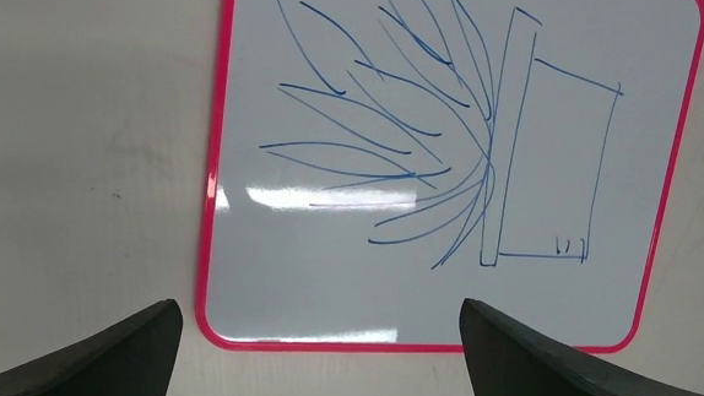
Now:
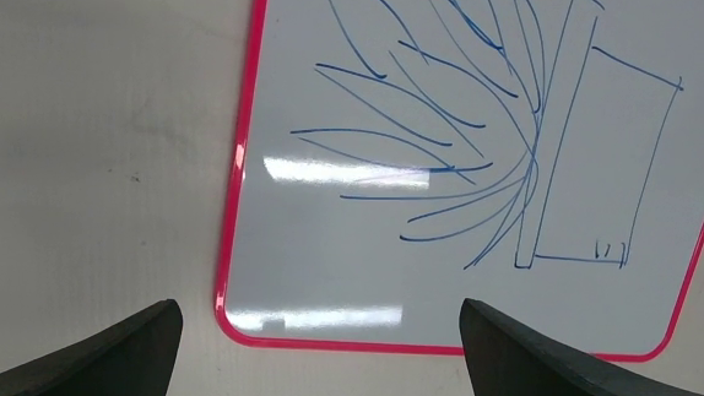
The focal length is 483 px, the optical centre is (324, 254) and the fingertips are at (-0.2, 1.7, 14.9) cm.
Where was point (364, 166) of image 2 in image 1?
[330, 175]
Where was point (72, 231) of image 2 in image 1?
[59, 246]
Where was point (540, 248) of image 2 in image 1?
[503, 246]
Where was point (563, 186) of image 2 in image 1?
[520, 187]
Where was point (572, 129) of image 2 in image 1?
[523, 134]
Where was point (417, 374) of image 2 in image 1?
[395, 373]
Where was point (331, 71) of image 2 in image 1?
[294, 90]
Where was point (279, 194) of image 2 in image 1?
[252, 205]
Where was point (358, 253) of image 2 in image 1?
[330, 257]
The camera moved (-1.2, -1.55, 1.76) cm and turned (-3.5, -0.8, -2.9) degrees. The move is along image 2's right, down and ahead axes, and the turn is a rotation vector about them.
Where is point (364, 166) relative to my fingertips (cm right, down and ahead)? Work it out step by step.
Same point in image 1: (330, 175)
Lens distortion: small
With the camera's turn undone = (330, 175) rotated by (3.5, 0.8, 2.9) degrees = (342, 145)
Shift in x = 342 - 364 = -22 px
Pixels from centre = 342 - 324 = 18 px
Depth = (focal length · move right - pixels from centre · move ahead) / shift = (483 · (-1.2) - 18 · 1.76) / (-22) = (-579.6 - 31.68) / (-22) = -611.28 / (-22) = 27.8 cm
Right of the camera = (x - centre x) · depth / focal length = (364 - 324) · 27.8 / 483 = 2.3 cm
Down from the camera = (y - centre y) · depth / focal length = (166 - 254) · 27.8 / 483 = -5.1 cm
From the fingertips = (right, down, depth) - fingertips = (2.3, -5.1, 27.8) - (-0.2, 1.7, 14.9) = (2.5, -6.8, 12.9) cm
Would closing now pinch that exact spot? no
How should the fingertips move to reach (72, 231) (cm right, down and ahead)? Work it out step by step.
Same point in image 1: (59, 246)
Lens distortion: small
With the camera's turn undone = (59, 246) rotated by (3.5, 0.8, 2.9) degrees = (68, 203)
Shift in y = 203 - 231 = -28 px
Pixels from centre = 203 - 254 = -51 px
Depth = (focal length · move down - pixels from centre · move ahead) / shift = (483 · (-1.55) - (-51) · 1.76) / (-28) = (-748.65 - (-89.76)) / (-28) = -658.89 / (-28) = 23.5 cm
Right of the camera = (x - centre x) · depth / focal length = (72 - 324) · 23.5 / 483 = -12.3 cm
Down from the camera = (y - centre y) · depth / focal length = (231 - 254) · 23.5 / 483 = -1.1 cm
From the fingertips = (right, down, depth) - fingertips = (-12.3, -1.1, 23.5) - (-0.2, 1.7, 14.9) = (-12.1, -2.8, 8.6) cm
Would closing now pinch that exact spot? no
